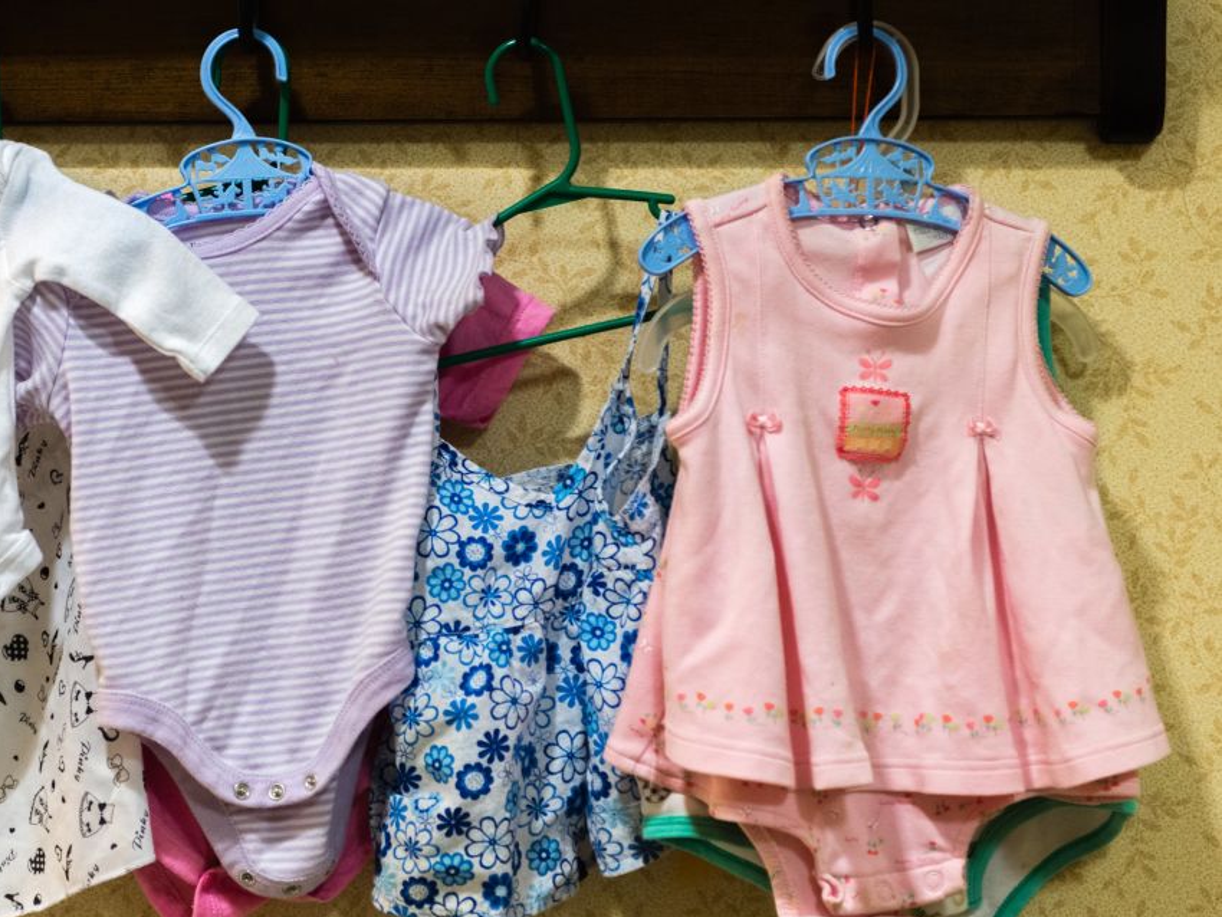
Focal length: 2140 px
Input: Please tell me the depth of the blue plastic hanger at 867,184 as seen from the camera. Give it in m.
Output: 1.27
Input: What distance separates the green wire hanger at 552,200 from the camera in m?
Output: 1.32
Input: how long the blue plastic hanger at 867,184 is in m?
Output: 0.26
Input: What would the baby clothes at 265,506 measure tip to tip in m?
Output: 0.42
